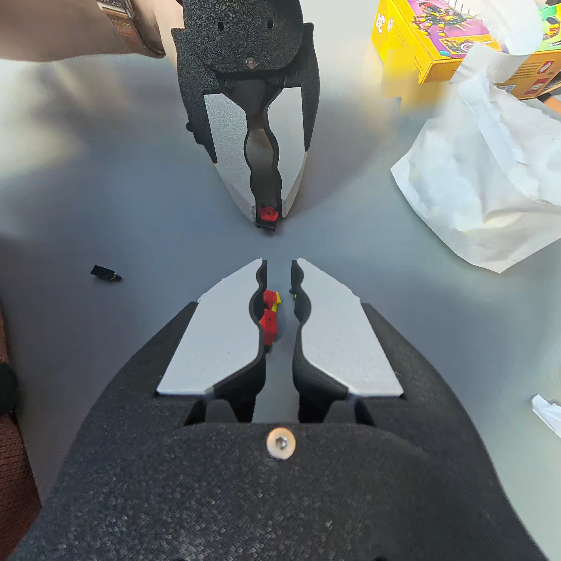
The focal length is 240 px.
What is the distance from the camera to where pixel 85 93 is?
0.270 m

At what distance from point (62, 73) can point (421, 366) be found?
457 mm

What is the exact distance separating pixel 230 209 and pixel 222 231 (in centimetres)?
2.5

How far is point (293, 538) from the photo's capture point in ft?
0.125

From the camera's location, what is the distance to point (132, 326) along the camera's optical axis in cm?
18.5

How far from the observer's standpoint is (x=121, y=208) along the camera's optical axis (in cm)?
22.1

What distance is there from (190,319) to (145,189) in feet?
0.658

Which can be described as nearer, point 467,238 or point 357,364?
point 357,364

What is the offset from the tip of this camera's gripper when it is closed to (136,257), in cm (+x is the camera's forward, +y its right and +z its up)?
(6.1, -12.5, 1.0)

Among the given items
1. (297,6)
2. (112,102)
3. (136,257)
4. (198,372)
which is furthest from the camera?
(112,102)

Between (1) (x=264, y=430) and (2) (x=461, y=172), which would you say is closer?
(1) (x=264, y=430)

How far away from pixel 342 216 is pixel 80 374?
247 mm

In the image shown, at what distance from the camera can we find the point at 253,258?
0.674ft

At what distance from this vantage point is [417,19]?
0.791ft

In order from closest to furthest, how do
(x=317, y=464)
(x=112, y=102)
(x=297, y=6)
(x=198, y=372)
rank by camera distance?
1. (x=317, y=464)
2. (x=198, y=372)
3. (x=297, y=6)
4. (x=112, y=102)

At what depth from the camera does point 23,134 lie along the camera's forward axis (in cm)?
24.8

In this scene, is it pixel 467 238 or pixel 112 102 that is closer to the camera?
pixel 467 238

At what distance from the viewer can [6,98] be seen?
0.872 ft

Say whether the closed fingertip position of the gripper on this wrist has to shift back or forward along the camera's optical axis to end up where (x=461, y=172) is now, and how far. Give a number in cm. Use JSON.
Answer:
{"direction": "forward", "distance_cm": 3.2}

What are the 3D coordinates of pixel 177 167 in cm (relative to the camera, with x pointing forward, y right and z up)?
(23.7, -10.4, 11.4)

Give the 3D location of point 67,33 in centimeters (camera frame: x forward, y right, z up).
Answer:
(19.4, -17.5, 20.4)

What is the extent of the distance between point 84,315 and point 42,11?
23.4cm

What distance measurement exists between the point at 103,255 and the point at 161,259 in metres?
0.051

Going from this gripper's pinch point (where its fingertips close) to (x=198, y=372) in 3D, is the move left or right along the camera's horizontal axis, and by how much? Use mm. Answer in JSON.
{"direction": "left", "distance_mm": 23}

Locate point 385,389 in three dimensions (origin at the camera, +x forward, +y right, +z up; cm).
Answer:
(6.4, 2.9, -3.0)

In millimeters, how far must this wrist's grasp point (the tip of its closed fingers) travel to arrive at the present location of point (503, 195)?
147

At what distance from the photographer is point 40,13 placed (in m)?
0.180
